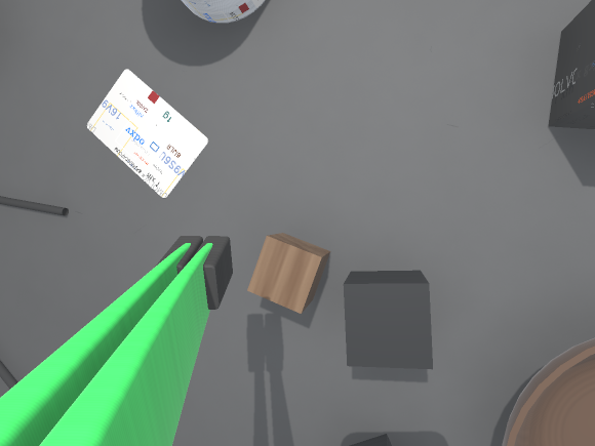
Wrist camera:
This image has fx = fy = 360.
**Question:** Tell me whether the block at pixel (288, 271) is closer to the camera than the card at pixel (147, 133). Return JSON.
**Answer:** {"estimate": true}

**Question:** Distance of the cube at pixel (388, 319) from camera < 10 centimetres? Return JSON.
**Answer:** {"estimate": false}

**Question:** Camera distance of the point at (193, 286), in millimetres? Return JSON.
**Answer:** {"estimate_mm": 103}

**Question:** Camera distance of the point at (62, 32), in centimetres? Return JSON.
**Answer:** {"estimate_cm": 27.8}

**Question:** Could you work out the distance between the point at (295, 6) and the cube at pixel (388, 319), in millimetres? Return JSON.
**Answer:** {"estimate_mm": 205}

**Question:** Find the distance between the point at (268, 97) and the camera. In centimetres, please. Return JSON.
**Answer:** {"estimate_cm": 24.0}

